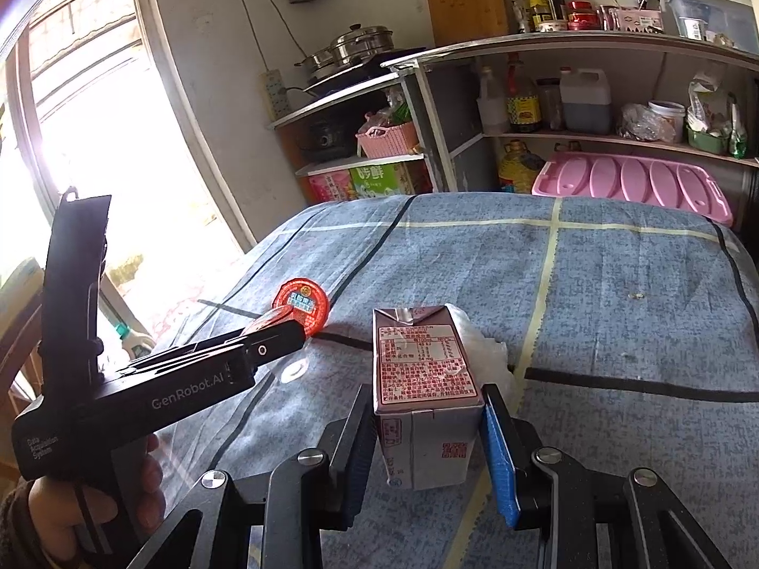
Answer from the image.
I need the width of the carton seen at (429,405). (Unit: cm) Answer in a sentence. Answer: The physical width of the carton seen at (429,405) comes out to 3.6 centimeters.
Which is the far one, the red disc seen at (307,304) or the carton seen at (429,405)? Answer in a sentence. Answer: In this photo, of the red disc seen at (307,304) and the carton seen at (429,405), the more distant one is the red disc.
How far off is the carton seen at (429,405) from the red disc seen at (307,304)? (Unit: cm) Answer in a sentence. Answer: The Euclidean distance from the red disc seen at (307,304) to the carton seen at (429,405) measures 17.3 centimeters.
